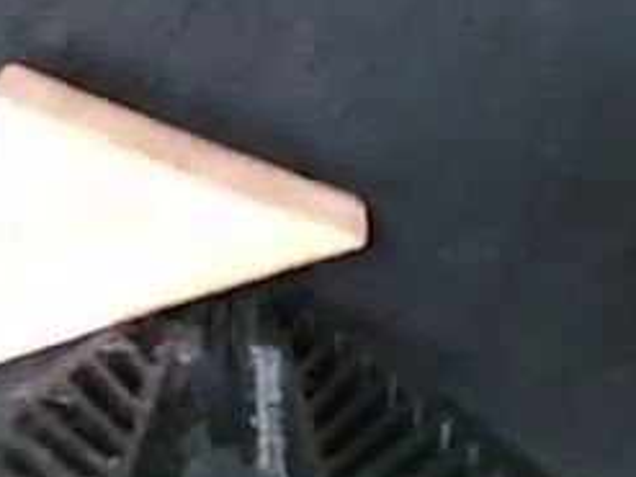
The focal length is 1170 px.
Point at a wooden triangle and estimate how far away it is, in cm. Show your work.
Pixel: (96, 233)
Endpoints: (60, 80), (135, 316)
Span in the image = √((135 − 60)² + (316 − 80)²) = 248 px
True span ≈ 2.4 cm
Distance = focal length × true span / span in the image = 1170 × 2.4 / 248 = 11.3 cm
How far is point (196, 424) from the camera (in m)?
0.120
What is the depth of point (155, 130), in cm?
10.7
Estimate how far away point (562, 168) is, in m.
0.107
